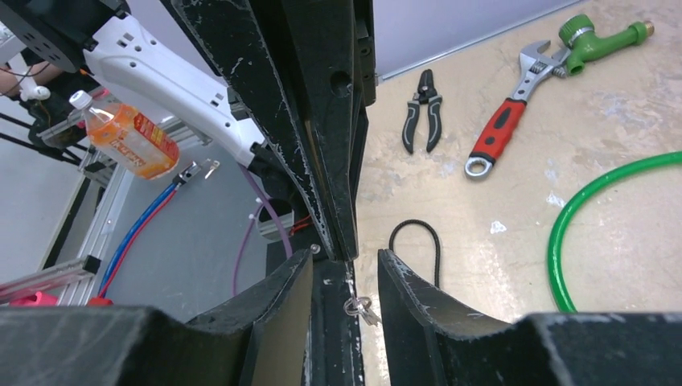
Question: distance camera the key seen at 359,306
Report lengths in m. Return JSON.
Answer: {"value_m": 0.413}

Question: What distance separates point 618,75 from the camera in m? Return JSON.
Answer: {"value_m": 0.443}

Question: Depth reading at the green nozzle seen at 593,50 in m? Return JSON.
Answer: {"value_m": 0.455}

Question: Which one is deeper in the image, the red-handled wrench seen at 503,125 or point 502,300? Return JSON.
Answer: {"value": "red-handled wrench seen at 503,125"}

